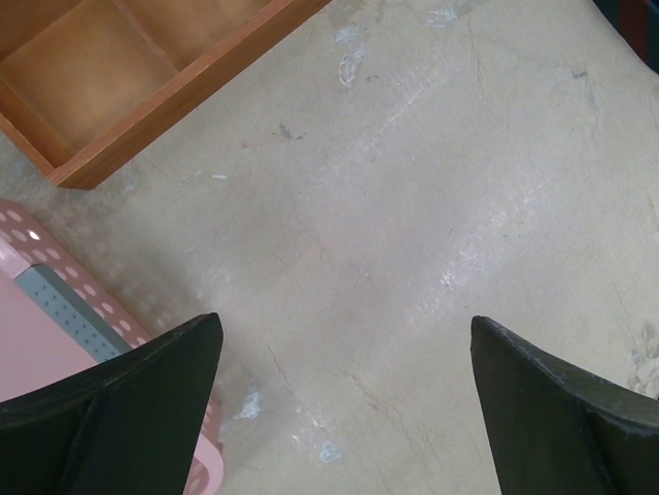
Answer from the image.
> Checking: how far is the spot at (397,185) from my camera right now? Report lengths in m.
0.317 meters
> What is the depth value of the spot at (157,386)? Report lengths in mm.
104 millimeters
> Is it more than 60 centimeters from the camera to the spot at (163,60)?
no
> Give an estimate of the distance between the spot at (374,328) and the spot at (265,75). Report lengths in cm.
19.1 centimeters
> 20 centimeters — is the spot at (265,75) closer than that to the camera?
no
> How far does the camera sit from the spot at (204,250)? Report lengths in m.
0.307 meters
